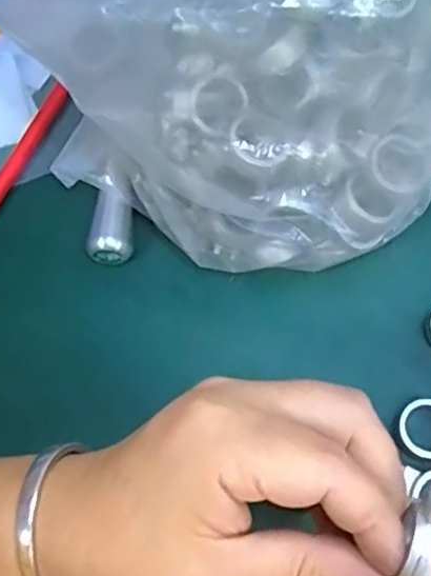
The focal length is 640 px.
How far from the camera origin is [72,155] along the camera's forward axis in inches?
12.74

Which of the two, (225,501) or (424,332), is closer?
(225,501)

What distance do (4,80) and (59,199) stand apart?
86 mm

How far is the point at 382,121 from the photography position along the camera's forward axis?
9.74 inches

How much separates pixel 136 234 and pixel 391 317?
0.433 ft

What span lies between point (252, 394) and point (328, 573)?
57mm

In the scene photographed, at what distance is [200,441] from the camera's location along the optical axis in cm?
18.4

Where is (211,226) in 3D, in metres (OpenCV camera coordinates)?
(-0.001, -0.027, 0.280)

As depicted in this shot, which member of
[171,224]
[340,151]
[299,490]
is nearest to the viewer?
[299,490]

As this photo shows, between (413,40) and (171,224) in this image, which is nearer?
(413,40)

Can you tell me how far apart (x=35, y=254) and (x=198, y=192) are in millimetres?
106

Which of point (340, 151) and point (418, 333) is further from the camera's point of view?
point (418, 333)

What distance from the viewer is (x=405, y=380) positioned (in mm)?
293

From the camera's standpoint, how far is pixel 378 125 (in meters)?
0.248

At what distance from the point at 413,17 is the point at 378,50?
0.065ft

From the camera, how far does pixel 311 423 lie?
0.198 meters

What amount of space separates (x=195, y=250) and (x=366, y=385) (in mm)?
102

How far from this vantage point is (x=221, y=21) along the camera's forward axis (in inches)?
9.37

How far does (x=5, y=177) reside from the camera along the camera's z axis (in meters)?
0.341

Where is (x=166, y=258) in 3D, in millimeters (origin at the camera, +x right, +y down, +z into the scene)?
(-24, -15, 320)

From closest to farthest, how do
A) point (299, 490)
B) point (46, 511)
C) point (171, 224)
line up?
1. point (299, 490)
2. point (46, 511)
3. point (171, 224)

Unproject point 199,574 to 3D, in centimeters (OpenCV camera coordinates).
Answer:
(-0.4, 8.2, 18.8)

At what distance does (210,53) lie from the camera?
23.8 cm
